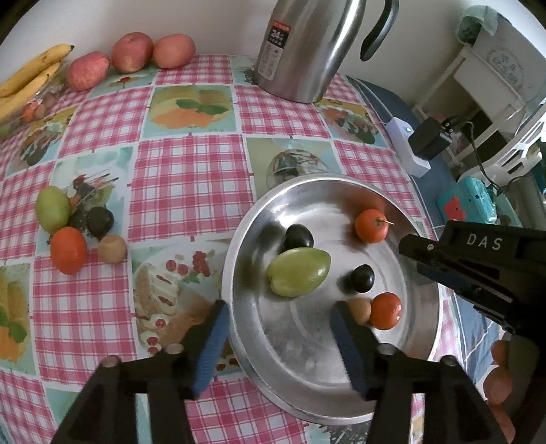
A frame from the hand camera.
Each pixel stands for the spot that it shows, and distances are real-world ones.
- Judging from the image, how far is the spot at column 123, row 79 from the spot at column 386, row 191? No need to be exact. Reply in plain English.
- roughly 0.45 meters
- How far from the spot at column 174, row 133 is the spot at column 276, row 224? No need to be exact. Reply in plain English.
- Just about 0.16 meters.
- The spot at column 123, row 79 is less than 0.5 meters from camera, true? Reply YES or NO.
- YES
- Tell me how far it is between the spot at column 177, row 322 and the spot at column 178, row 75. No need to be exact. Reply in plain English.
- That's roughly 0.35 meters.
